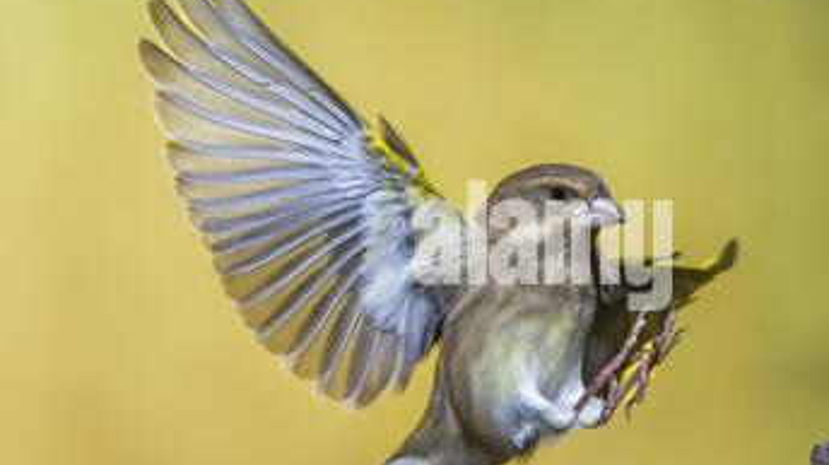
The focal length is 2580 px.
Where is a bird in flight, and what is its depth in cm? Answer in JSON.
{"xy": [377, 256], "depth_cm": 81.6}
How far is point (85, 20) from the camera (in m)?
1.07
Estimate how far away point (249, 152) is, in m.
0.81
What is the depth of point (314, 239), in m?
0.81
